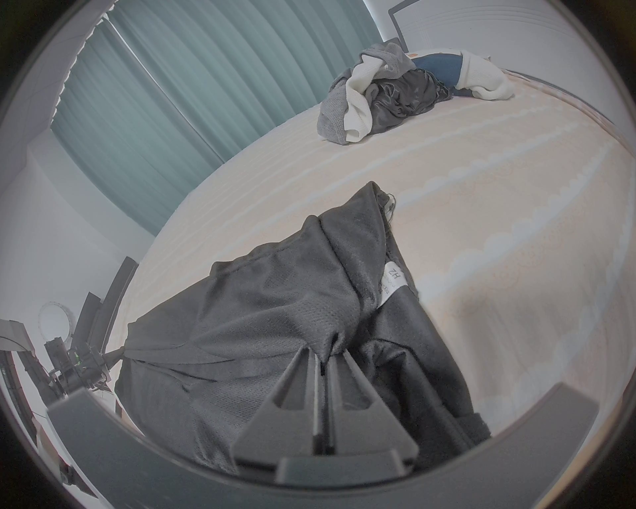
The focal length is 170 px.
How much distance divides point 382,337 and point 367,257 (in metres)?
0.046

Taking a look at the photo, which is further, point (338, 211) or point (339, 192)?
point (339, 192)

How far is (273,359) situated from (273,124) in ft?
5.420

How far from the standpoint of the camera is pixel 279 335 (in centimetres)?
9.9

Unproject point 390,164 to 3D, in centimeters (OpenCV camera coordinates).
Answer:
(8.2, -10.1, 17.2)

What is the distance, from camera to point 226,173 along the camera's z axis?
68.1cm

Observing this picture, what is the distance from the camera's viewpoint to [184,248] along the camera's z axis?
0.354 metres

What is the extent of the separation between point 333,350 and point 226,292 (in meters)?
0.118

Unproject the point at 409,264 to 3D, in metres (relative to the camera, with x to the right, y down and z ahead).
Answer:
(0.060, 0.006, 0.104)

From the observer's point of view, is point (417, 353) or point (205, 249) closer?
point (417, 353)

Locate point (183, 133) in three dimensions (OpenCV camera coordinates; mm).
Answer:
(-1205, -1089, 1089)

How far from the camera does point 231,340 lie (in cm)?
11.4

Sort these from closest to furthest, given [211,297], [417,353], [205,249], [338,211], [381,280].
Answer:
1. [417,353]
2. [381,280]
3. [338,211]
4. [211,297]
5. [205,249]

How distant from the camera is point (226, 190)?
0.456 metres

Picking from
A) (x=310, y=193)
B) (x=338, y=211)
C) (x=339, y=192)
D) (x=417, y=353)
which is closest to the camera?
(x=417, y=353)

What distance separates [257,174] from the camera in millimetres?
380

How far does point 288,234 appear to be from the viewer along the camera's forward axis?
0.589 ft

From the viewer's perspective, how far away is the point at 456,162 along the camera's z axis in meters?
0.130

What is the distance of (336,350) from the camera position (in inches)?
3.01

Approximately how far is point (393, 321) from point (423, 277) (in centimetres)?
3.6

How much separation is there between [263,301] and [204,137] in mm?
1794

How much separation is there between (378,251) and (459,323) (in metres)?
0.061

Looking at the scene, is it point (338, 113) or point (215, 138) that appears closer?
point (338, 113)
